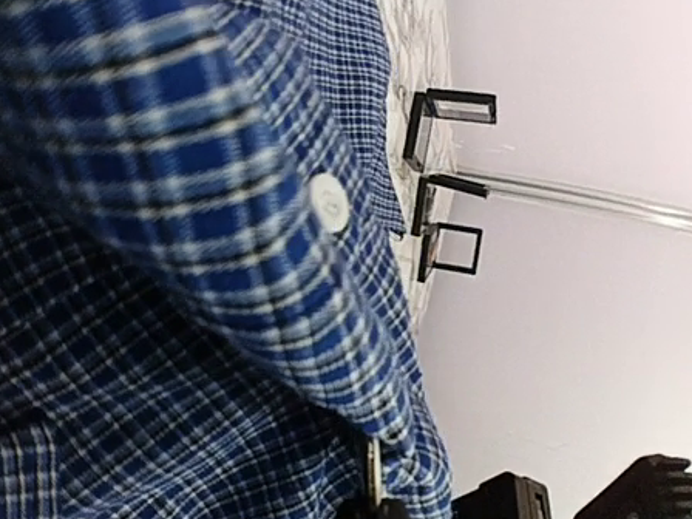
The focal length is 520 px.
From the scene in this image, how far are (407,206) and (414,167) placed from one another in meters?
0.04

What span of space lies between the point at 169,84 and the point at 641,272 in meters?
0.97

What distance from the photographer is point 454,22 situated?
2.064ft

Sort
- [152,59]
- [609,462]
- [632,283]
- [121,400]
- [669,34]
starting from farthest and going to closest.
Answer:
[632,283], [609,462], [669,34], [121,400], [152,59]

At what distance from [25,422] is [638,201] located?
100.5 cm

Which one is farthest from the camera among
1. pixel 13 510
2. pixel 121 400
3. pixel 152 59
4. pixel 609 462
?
pixel 609 462

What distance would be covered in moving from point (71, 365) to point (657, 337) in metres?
0.93

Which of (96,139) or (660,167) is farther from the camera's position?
(660,167)

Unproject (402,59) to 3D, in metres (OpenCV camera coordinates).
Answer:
(0.048, -0.172, 0.425)

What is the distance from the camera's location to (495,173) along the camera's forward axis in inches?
37.17

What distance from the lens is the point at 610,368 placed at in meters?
0.80

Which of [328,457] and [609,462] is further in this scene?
[609,462]

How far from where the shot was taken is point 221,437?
10.4 centimetres

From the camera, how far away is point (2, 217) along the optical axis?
0.08 meters

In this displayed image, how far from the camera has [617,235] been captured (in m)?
0.88

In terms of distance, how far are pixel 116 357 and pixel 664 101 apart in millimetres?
769

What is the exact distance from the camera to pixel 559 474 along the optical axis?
747mm

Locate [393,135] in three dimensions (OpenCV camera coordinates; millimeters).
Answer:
(41, -108, 445)

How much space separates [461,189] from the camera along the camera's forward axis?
1.904 feet

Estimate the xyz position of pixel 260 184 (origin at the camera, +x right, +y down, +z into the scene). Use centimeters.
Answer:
(-1.0, -0.9, 6.1)

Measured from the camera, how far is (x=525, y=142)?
83.0cm

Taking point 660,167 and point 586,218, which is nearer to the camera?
point 660,167

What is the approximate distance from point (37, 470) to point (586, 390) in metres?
0.87
